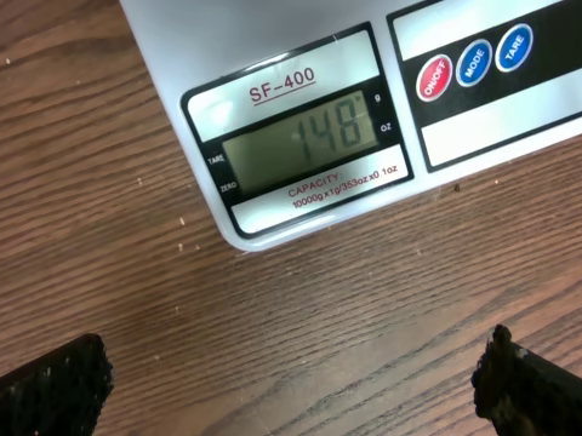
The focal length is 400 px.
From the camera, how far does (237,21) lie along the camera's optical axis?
5.00 inches

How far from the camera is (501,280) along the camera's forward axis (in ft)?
0.546

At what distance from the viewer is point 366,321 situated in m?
0.170

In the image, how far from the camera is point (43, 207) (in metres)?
0.161

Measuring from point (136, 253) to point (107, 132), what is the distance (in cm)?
5.0

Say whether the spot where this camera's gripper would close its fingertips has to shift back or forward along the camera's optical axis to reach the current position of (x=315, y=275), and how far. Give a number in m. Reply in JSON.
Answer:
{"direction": "forward", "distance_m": 0.071}

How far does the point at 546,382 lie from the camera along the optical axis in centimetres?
7.3

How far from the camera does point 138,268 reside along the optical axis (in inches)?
6.50

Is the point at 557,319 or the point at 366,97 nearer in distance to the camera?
the point at 366,97

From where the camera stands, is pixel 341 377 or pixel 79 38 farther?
pixel 341 377

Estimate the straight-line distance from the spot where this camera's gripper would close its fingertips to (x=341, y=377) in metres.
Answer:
0.090

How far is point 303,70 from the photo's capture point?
5.17 inches

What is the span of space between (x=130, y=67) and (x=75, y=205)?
5.9cm

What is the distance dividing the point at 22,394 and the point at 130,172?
0.103 m

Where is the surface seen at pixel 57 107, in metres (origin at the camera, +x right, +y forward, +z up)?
(-0.090, 0.154, 0.043)

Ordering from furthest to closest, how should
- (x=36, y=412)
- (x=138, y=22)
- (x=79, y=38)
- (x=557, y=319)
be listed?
(x=557, y=319) > (x=79, y=38) > (x=138, y=22) > (x=36, y=412)

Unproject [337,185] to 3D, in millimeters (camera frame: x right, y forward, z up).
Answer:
(17, 143, 12)

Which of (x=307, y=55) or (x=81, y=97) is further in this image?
(x=81, y=97)

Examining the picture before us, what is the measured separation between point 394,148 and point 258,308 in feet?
0.283

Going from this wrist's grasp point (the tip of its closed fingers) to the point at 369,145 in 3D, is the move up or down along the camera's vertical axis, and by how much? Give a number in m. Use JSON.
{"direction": "up", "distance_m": 0.060}

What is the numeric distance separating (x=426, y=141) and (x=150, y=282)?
0.123 metres

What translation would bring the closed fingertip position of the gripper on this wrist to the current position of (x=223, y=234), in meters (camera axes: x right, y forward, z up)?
(-0.027, 0.053, 0.028)

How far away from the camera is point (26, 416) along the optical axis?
70 millimetres

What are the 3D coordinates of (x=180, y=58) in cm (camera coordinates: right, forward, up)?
(-3.6, 12.9, 5.2)

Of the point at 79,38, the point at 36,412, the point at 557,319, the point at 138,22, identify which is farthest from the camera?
the point at 557,319

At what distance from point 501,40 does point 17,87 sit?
17.8 centimetres

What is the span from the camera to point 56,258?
16.4 cm
